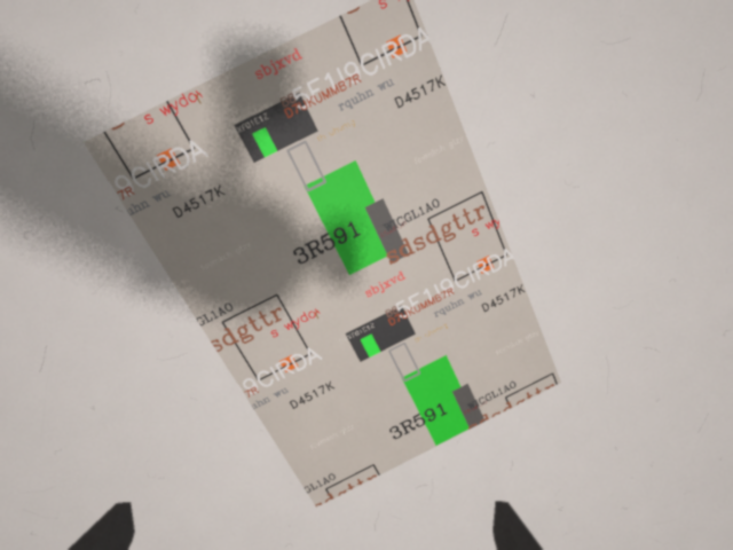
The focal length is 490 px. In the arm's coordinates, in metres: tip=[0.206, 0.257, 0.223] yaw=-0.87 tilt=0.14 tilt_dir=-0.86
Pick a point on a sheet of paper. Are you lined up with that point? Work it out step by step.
Sheet of paper: at (337, 245)
Spot straight below the gripper: (298, 275)
Gap right in the image ~ 0.026 m
Gap up in the image ~ 0.020 m
Image right, in the arm's axes = (cos(yaw), sin(yaw)) = (cos(-0.87), sin(-0.87)) = (0.645, -0.764)
Image up, in the arm's axes = (-sin(yaw), cos(yaw)) = (0.764, 0.645)
Move = gap right * image right + gap up * image up = 0.026 * (0.645, -0.764) + 0.020 * (0.764, 0.645) = (0.032, -0.007) m
Goal = tip + move = (0.206, 0.257) + (0.032, -0.007) = (0.238, 0.250) m
Length of the move = sqrt(0.032**2 + (-0.007)**2) = 0.033 m
Lined up (within 0.02 m)? 0.033 >= 0.02, so no
